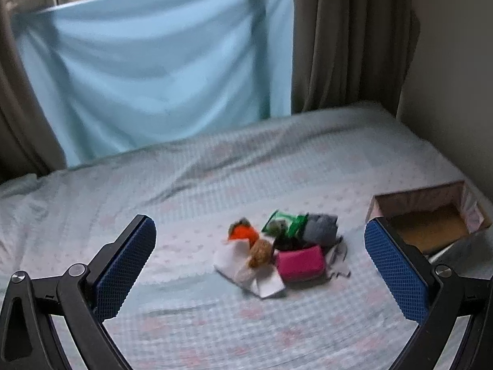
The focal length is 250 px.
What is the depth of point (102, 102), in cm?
90.5
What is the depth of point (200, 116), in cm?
110.8
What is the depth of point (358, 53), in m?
0.96
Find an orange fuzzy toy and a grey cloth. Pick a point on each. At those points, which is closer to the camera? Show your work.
Orange fuzzy toy: at (240, 230), depth ≈ 53.5 cm
Grey cloth: at (354, 36), depth ≈ 91.5 cm
Depths: 53.5 < 91.5
Answer: orange fuzzy toy
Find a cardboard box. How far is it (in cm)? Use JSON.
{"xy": [441, 216], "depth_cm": 53.9}
